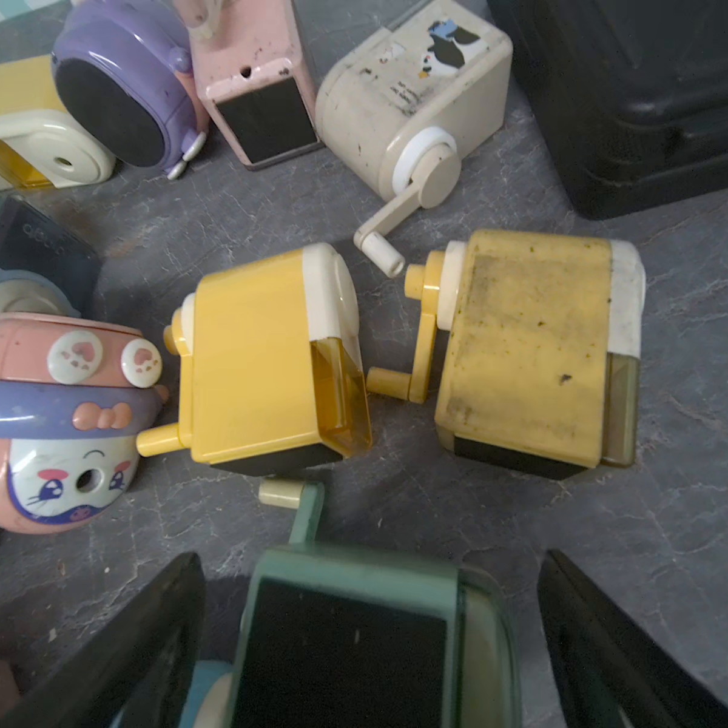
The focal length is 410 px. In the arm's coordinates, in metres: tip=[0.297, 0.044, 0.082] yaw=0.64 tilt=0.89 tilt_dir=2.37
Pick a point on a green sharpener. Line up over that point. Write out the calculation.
Green sharpener: at (368, 631)
Going straight down, the gripper lands at: (377, 589)
Offset right in the image ≈ -0.001 m
Offset up in the image ≈ -0.008 m
Image right, in the arm's axes = (cos(yaw), sin(yaw)) = (cos(0.64), sin(0.64)) = (0.802, 0.597)
Image up, in the arm's axes = (-sin(yaw), cos(yaw)) = (-0.597, 0.802)
Move = offset right · image right + offset up · image up = -0.001 · (0.802, 0.597) + (-0.008) · (-0.597, 0.802) = (0.004, -0.007) m
Goal = tip + move = (0.297, 0.044) + (0.004, -0.007) = (0.301, 0.037) m
Length of the move = √(0.004² + (-0.007)²) = 0.008 m
Lined up before the move (within 0.02 m)? 0.008 < 0.02, so yes
